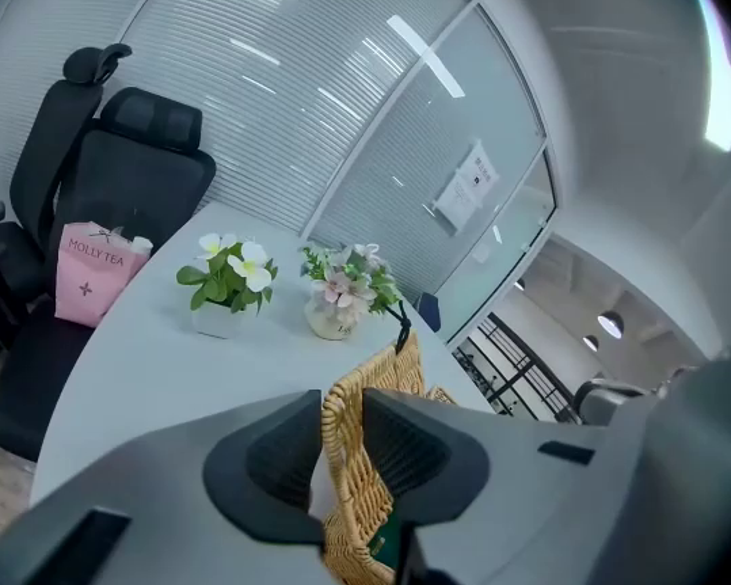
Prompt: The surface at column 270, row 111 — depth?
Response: 21.9 in

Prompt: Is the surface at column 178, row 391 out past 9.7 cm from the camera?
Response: yes

